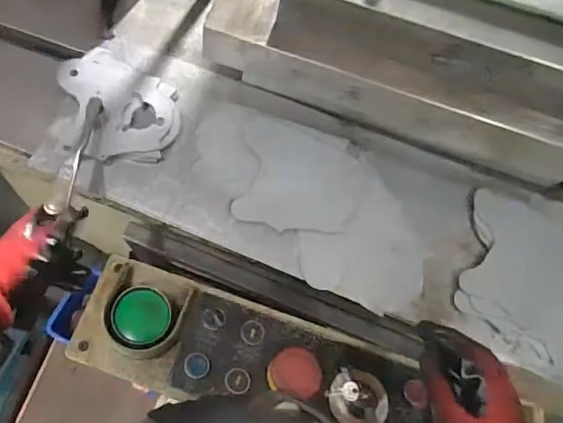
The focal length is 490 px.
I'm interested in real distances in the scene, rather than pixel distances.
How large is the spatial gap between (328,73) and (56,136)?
0.31 m

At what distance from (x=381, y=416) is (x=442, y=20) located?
0.42 meters

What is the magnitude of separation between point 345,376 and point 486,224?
0.769 ft

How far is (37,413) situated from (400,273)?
3.428 ft

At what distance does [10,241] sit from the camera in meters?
0.42

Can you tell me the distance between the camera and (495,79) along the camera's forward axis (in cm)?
46.6

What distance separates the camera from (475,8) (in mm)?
451

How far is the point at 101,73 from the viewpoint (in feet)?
1.92

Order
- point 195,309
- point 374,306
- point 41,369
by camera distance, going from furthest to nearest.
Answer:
point 41,369 → point 195,309 → point 374,306

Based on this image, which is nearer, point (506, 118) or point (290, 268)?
point (506, 118)

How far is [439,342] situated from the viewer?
0.47m

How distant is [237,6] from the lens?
0.47 m

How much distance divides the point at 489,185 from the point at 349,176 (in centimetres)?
16.1

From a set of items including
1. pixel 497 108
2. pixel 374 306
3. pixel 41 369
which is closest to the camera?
pixel 497 108

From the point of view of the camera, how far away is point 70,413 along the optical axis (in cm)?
116.5

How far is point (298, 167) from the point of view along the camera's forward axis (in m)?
0.59

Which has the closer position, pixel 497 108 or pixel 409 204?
pixel 497 108

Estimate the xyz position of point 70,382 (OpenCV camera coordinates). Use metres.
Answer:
(-0.552, 0.446, 1.197)

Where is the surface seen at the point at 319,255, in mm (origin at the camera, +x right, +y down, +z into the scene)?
(36, 49, 555)

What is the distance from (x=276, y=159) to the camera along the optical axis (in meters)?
0.59

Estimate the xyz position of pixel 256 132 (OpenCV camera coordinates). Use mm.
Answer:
(-35, -95, 604)

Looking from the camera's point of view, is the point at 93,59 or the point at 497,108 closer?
the point at 497,108

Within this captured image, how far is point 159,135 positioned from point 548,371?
48.8cm
